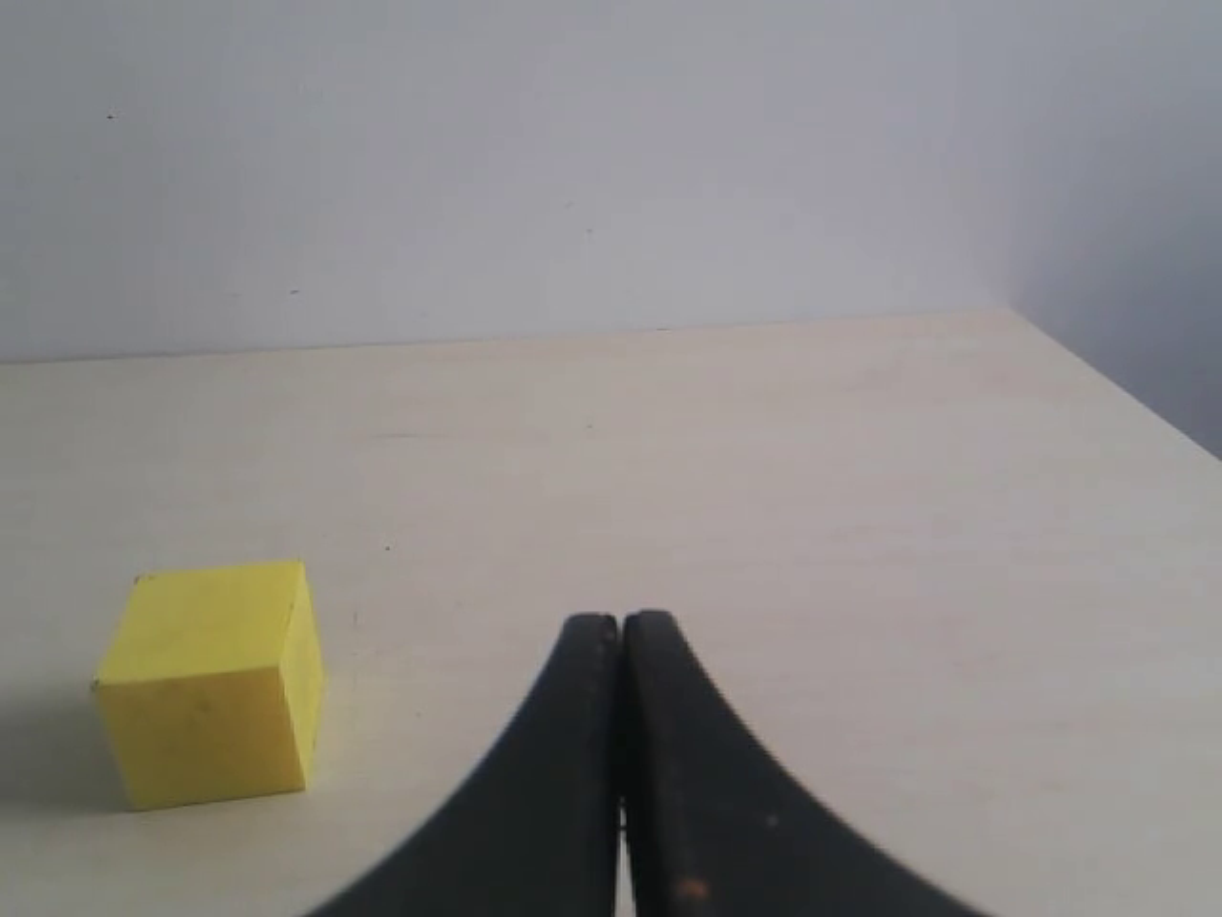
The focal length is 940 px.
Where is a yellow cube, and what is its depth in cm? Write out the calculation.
Location: (212, 681)
Edge pixels: (196, 570), (220, 800)
Size in pixels = √((220 − 196)² + (800 − 570)²) = 231 px
True size ≈ 7.8 cm
Distance = focal length × true size ÷ size in pixels = 940 × 7.8 ÷ 231 = 31.7 cm
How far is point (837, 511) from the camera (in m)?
0.472
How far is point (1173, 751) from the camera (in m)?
0.338
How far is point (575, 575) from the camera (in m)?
0.427
